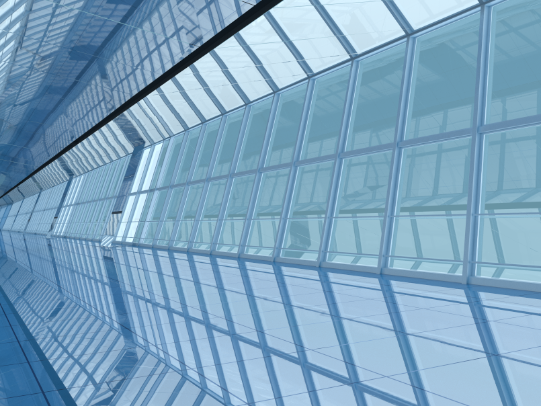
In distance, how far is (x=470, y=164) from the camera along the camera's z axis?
30.1ft

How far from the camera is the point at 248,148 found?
39.1 m

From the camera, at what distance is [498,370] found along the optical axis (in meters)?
4.33

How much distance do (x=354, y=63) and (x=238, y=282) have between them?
232 inches

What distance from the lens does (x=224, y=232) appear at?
36421 millimetres

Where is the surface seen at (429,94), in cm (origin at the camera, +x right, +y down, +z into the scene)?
(1421, -937, 5032)

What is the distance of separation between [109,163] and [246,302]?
100.0 ft

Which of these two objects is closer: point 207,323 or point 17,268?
point 207,323

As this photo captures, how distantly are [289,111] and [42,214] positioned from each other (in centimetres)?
3089

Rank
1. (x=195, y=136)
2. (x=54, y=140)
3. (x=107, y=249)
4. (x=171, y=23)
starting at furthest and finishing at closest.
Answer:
(x=195, y=136) > (x=107, y=249) > (x=54, y=140) > (x=171, y=23)

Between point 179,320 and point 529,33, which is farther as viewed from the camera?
point 529,33

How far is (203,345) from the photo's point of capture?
5.45 meters

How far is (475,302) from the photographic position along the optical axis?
7.18 meters

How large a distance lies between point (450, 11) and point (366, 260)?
35.2 metres

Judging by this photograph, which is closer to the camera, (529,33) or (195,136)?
(195,136)

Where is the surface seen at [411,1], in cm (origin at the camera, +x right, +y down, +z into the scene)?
(215, -295, 818)

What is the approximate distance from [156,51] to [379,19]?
3731 millimetres

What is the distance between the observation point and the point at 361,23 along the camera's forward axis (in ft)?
29.7

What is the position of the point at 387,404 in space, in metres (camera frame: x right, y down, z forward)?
(0.66, 1.08, 3.71)

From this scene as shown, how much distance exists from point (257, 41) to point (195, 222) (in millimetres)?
11574

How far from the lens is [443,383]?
13.4ft

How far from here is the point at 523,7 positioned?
54.5m

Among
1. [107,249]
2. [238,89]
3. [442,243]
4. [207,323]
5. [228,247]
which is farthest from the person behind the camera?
[442,243]
